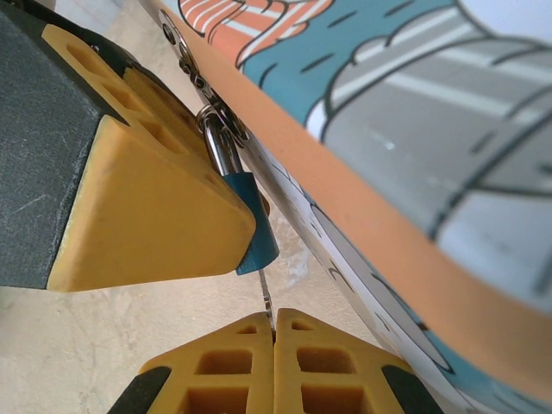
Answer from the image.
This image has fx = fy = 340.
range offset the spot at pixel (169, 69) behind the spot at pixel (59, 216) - 27 centimetres.
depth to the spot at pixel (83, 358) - 25 centimetres.
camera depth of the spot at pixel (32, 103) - 6 centimetres.
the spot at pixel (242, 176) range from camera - 9 centimetres.
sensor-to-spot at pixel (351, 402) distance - 6 centimetres.
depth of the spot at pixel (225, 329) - 8 centimetres.
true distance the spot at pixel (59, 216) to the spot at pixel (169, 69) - 31 centimetres.
